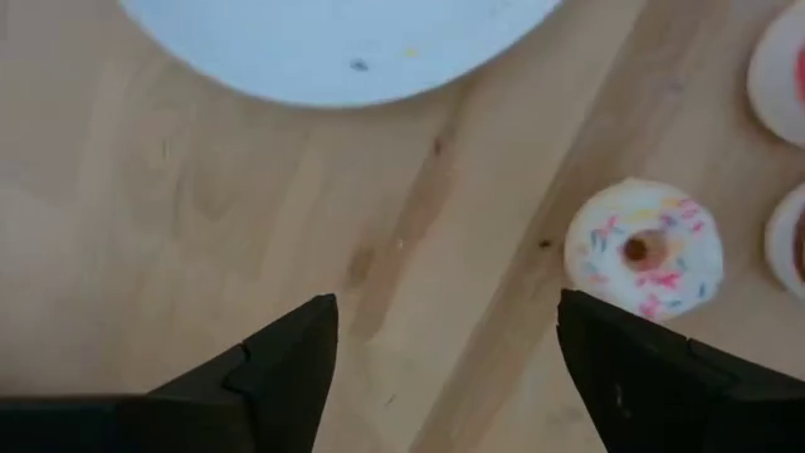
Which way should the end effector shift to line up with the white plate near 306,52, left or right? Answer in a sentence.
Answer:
It's left for the white plate near 306,52.
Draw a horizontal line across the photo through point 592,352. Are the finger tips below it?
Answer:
No.
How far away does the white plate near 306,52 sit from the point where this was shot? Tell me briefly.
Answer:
Close to 142 millimetres.
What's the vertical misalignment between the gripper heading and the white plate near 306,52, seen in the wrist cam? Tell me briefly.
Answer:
66 millimetres up in the wrist view.
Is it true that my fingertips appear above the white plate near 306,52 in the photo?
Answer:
No.
